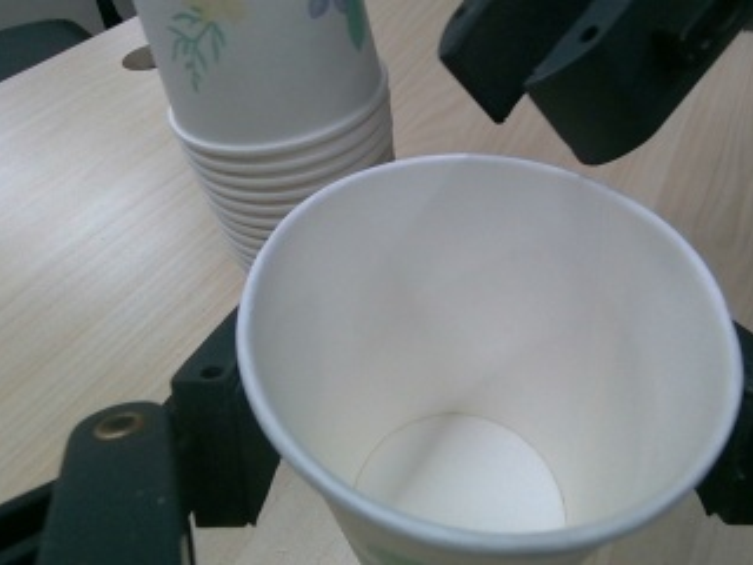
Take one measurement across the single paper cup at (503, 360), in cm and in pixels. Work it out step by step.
True size ≈ 6.3 cm
Edge pixels: (238, 360), (740, 360)
Size in pixels = 740 - 238 = 502 px
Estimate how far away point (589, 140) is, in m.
0.090
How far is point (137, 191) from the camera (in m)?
0.303
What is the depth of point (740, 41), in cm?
38.5
